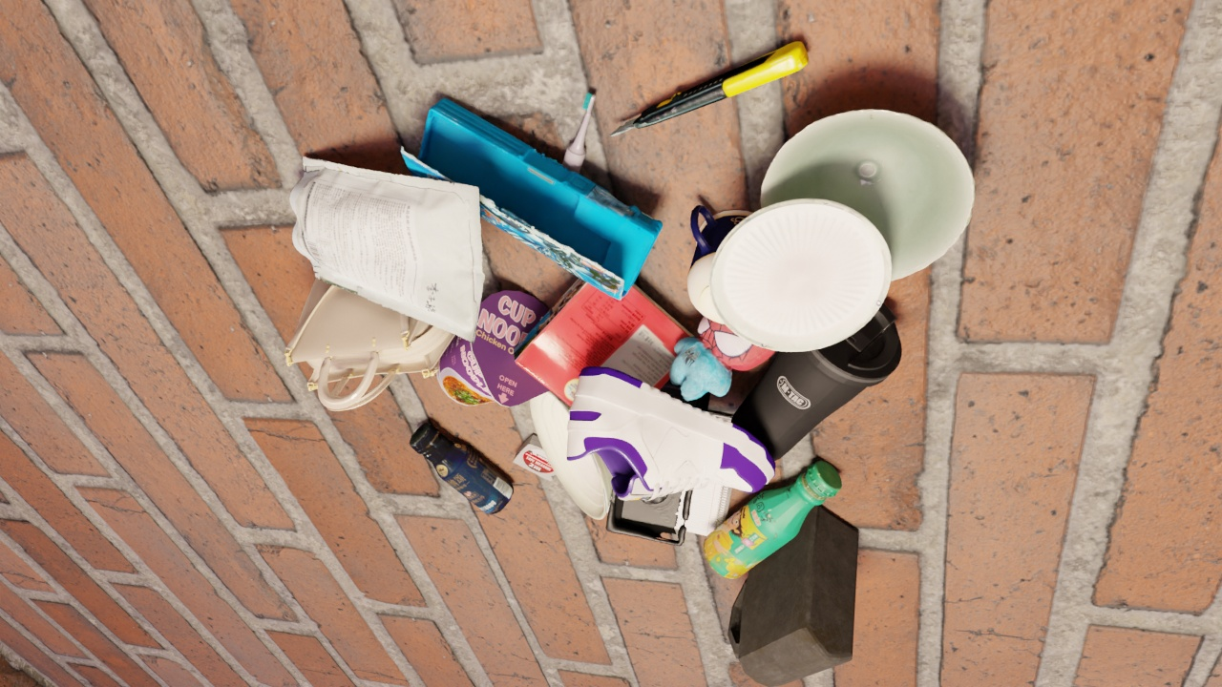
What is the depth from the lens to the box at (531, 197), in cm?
83.0
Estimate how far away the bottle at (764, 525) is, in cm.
109.6
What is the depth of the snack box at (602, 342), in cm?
93.5
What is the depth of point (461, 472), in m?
1.174
